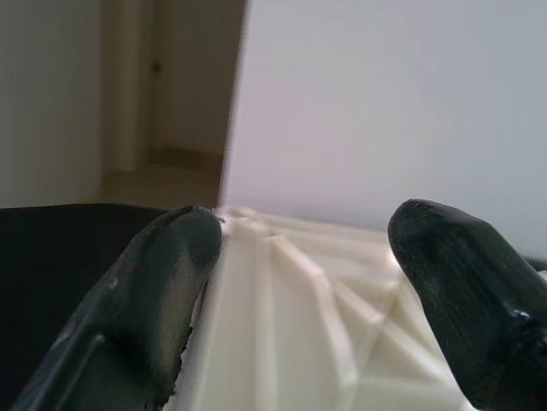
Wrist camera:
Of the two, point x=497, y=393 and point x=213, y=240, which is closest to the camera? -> point x=497, y=393
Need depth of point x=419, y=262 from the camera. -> 85 millimetres
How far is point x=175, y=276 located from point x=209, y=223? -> 24 millimetres
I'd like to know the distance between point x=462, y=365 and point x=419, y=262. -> 24 millimetres
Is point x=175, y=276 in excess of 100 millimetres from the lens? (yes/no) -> no
